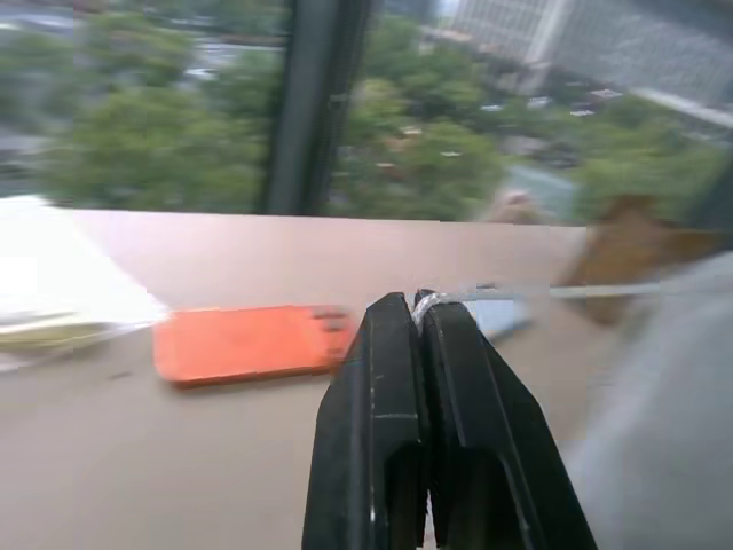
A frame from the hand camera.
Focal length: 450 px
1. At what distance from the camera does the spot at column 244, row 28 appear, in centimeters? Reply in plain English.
Along the camera's viewing axis, the spot at column 244, row 28 is 88.1cm out.
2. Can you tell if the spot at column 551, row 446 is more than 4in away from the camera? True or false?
false
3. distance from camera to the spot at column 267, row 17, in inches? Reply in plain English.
The range from the camera to the spot at column 267, row 17 is 34.7in.
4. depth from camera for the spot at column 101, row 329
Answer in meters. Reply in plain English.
The estimated depth of the spot at column 101, row 329 from the camera is 0.324m.
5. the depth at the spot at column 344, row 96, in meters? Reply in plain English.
From the viewpoint of this photo, the spot at column 344, row 96 is 0.938m away.
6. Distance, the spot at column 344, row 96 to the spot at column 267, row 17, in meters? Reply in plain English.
The vector from the spot at column 344, row 96 to the spot at column 267, row 17 has a length of 0.208m.
